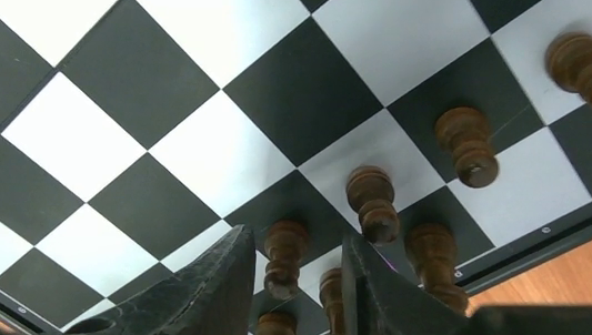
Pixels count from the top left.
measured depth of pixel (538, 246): 168 millimetres
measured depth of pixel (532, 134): 145 millimetres
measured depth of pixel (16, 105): 157 millimetres
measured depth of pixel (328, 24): 134 millimetres
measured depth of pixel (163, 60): 144 millimetres
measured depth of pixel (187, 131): 156 millimetres
